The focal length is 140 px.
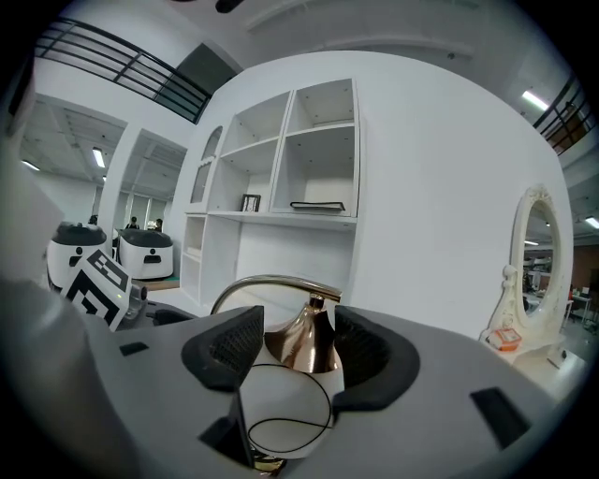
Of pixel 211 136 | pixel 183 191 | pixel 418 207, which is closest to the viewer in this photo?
pixel 418 207

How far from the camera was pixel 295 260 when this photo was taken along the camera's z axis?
67.7 centimetres

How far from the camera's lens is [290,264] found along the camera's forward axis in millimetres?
686

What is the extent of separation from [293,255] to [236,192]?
0.507m

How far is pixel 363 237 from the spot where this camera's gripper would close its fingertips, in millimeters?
517

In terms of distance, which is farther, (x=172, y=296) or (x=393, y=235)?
(x=172, y=296)

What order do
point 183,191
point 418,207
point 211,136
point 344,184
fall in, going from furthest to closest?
point 183,191
point 211,136
point 344,184
point 418,207

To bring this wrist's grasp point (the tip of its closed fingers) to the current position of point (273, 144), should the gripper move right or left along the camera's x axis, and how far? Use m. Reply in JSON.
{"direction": "left", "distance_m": 0.099}

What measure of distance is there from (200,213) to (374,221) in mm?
841

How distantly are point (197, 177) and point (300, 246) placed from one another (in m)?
0.760

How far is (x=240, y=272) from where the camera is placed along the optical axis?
82.1 cm

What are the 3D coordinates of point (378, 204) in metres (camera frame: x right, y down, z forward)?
(0.326, -0.135, 0.529)

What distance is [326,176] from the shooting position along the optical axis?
0.642 m

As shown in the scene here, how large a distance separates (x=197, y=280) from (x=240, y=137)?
95.2cm

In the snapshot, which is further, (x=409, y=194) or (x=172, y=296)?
(x=172, y=296)

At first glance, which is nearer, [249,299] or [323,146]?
[323,146]

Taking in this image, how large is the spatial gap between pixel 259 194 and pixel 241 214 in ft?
1.015

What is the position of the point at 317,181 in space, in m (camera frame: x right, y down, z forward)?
(0.090, -0.268, 0.657)

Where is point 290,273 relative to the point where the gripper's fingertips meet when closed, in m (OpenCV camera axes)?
(-0.035, 0.127, 0.574)

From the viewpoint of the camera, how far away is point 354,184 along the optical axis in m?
0.359

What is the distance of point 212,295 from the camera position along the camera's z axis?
691 mm

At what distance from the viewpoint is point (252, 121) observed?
70.7 cm

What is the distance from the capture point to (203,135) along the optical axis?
55.44 inches

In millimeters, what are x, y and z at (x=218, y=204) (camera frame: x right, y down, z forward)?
(-432, -175, 687)

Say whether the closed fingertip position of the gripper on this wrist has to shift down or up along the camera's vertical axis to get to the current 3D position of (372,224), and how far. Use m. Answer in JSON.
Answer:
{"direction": "up", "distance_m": 0.106}

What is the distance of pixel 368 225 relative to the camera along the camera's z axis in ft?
1.772

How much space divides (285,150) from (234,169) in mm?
417
